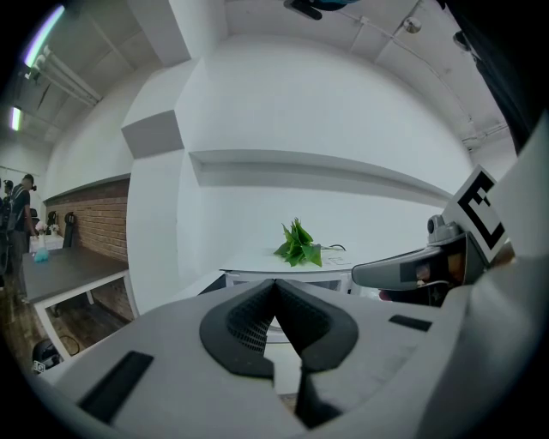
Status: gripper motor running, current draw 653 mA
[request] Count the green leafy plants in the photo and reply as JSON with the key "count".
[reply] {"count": 1}
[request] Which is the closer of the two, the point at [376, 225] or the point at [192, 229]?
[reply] the point at [192, 229]
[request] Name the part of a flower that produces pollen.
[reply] The anther, which is part of the stamen, produces pollen.
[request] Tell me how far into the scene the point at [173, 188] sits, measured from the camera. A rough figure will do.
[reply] about 513mm
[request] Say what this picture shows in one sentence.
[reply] It shows a wide-angle view from a gripper facing a white surface with green leaves on it in a white-walled room.
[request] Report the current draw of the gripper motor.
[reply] The gripper motor is drawing 653 mA.
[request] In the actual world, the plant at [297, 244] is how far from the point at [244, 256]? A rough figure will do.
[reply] about 167mm
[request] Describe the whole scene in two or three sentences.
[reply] A fisheye view looks past dark gripper fingers into a bright room with high white walls. Something green and leafy sits on a white surface ahead, and a dark-topped table stands by a brick wall section on the left. A person is standing at the far left, and a black-and-white square marker is on the right.
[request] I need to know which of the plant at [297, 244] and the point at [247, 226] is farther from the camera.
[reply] the point at [247, 226]
